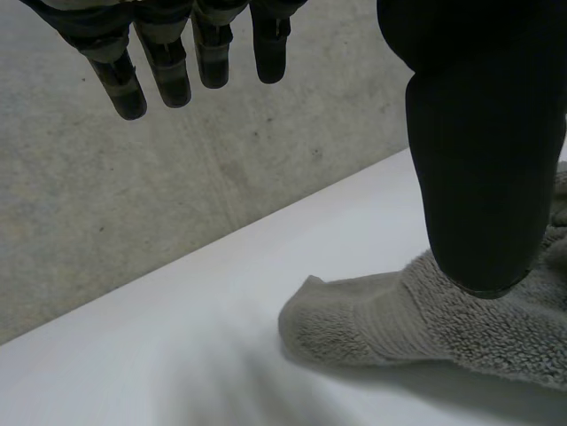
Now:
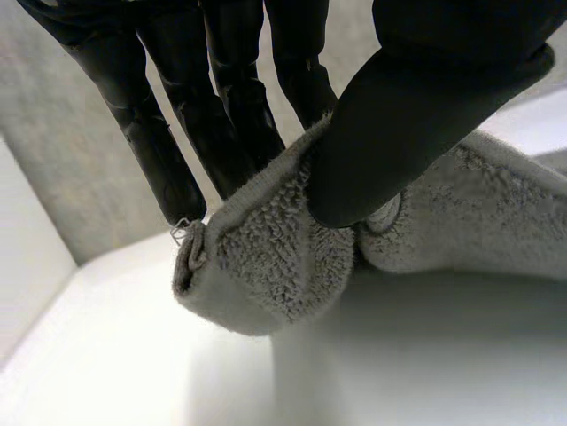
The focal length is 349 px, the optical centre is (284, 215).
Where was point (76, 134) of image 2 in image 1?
out of view
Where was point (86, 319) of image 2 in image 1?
out of view
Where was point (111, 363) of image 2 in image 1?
out of view
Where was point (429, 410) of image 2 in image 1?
out of view
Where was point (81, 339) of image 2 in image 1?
out of view
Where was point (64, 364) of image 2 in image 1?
out of view
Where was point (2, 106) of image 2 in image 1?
out of view
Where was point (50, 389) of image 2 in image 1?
out of view
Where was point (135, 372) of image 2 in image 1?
out of view
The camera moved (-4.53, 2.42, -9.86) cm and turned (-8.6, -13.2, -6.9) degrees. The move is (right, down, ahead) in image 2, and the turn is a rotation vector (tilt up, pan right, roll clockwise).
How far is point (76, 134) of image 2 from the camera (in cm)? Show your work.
Same point in image 1: out of view, so can't triangulate
Estimated depth ≈ 62.9 cm
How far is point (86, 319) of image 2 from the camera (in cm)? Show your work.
Same point in image 1: out of view, so can't triangulate
Estimated depth ≈ 46.5 cm
